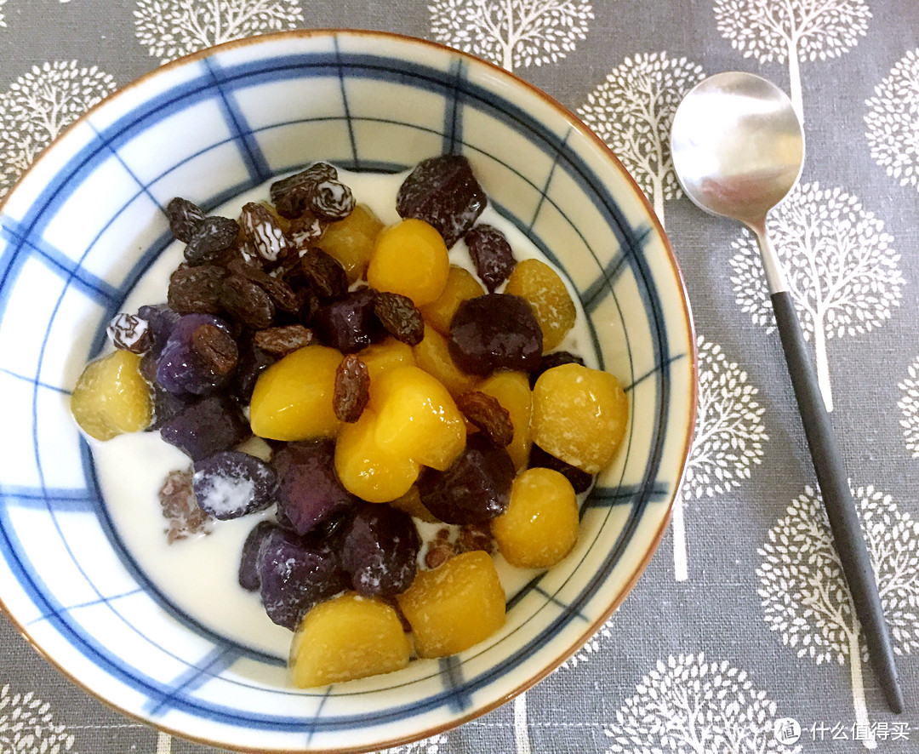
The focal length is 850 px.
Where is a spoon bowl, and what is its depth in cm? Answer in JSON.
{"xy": [737, 145], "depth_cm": 27.3}
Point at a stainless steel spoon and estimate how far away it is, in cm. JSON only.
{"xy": [744, 186], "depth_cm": 27.0}
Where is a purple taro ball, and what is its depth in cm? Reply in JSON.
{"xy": [233, 484], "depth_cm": 23.1}
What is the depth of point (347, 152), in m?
0.258
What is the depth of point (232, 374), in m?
0.244
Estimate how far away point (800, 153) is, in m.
0.273
